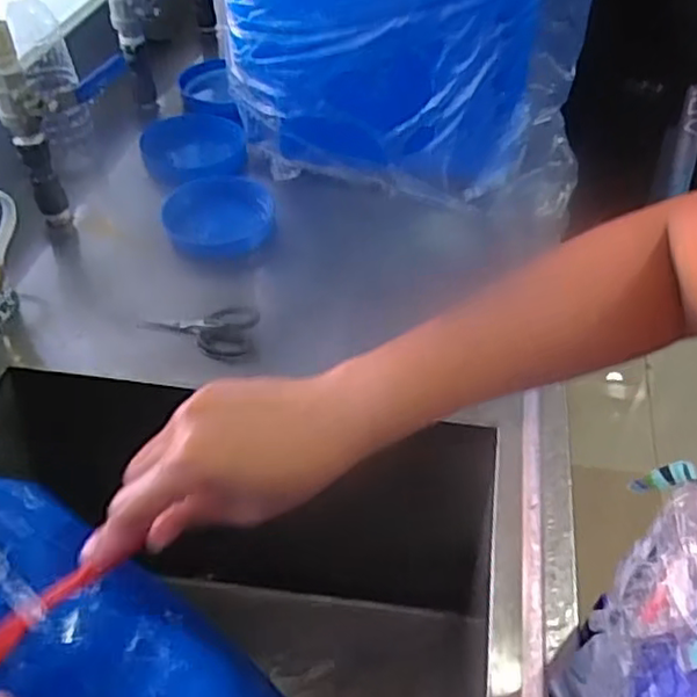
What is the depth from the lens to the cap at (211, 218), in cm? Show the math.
Opposite edges: (160, 217), (276, 217)
Real size across the line of sight: about 12.4 cm
Size in pixels = 276 - 160 = 116 px
Focal length: about 720 px
Distance = focal length * real size / size in pixels = 720 * 12.4 / 116 = 77.0 cm
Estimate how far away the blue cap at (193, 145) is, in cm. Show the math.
Opposite edges: (139, 148), (247, 149)
Real size across the line of sight: about 12.9 cm
Size in pixels = sqrt((247 - 139)^2 + (149 - 148)^2) = 108 px
Distance = focal length * real size / size in pixels = 720 * 12.9 / 108 = 86.0 cm
